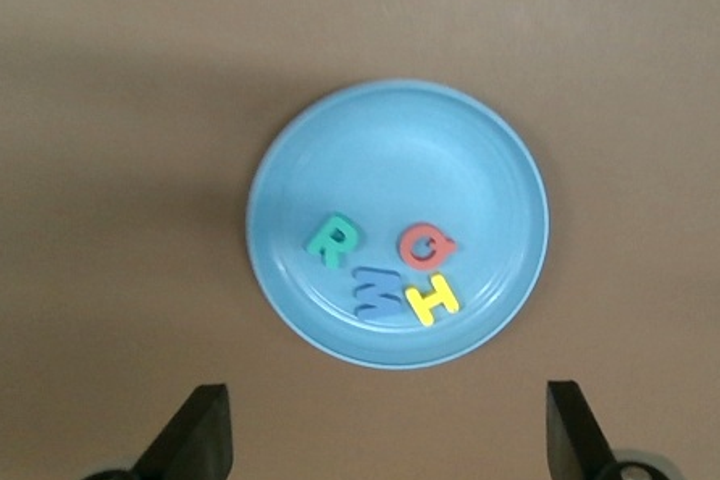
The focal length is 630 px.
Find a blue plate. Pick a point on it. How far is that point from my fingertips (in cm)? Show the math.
Where the fingertips would meet: at (388, 396), depth ~ 16.4 cm
Blue plate: at (399, 207), depth ~ 43.1 cm
Ahead = object depth - fingertip depth = 43.1 - 16.4 = 26.7 cm
Right of the fingertips ~ -1.0 cm
Down from the fingertips ~ -3.3 cm
Distance = sqrt(ahead**2 + right**2 + down**2) = sqrt(26.7**2 + (-1.0)**2 + (-3.3)**2) = 26.9 cm
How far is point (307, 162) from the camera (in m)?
0.41
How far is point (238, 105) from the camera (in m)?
0.41
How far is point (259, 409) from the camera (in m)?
0.46
